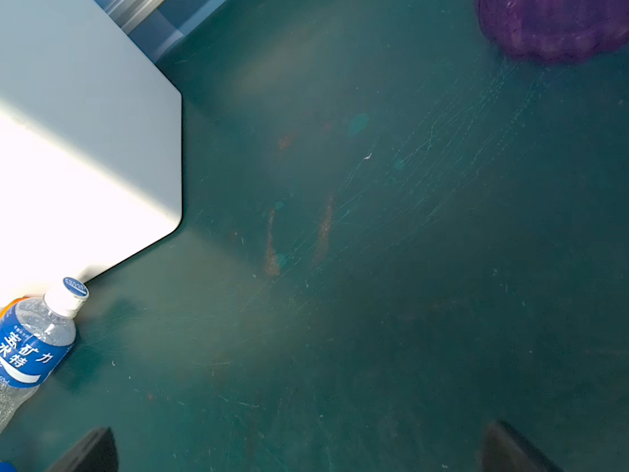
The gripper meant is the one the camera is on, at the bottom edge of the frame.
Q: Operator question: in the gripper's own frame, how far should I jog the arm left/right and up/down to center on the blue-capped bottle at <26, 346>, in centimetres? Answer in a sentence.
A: Move the gripper 21.8 cm left and 14.0 cm down.
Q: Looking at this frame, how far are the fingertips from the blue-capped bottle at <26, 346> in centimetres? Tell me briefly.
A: Roughly 32.0 cm.
